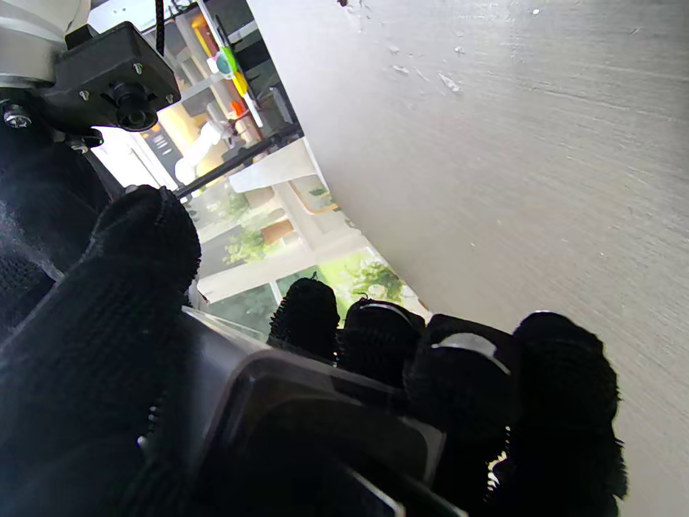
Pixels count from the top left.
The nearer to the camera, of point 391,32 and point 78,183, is point 78,183.
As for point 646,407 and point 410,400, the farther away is point 646,407.
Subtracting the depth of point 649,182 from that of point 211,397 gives -10.2 centimeters.
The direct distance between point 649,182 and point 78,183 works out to 23.7 centimeters.
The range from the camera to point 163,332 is 7.1 centimeters.
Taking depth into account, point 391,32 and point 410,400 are 29.5 centimeters apart.
